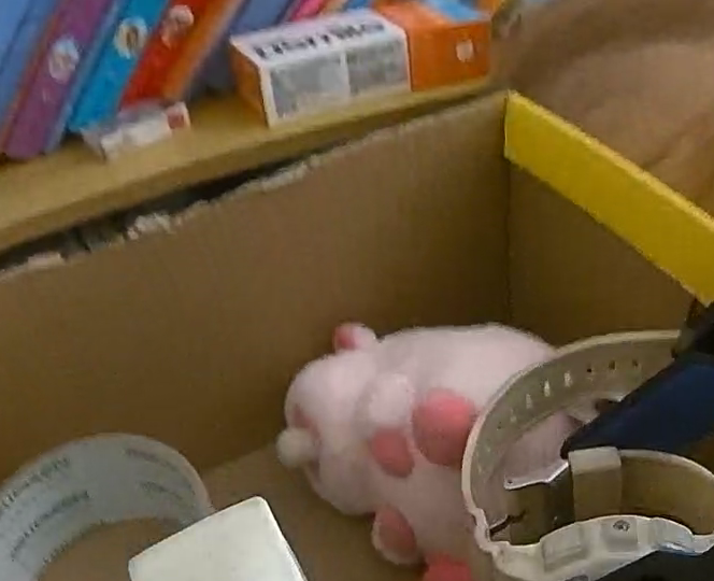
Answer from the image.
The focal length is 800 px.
The 3D distance between the tape roll at (84, 553) and the point at (480, 441) comes to 6.3 inches.
The distance from the camera to the cardboard box at (175, 311) is 9.8 inches.
The pink plush toy at (390, 440) is at a depth of 8.9 inches.
Looking through the camera, the point at (148, 267) is about 9.4 inches away.
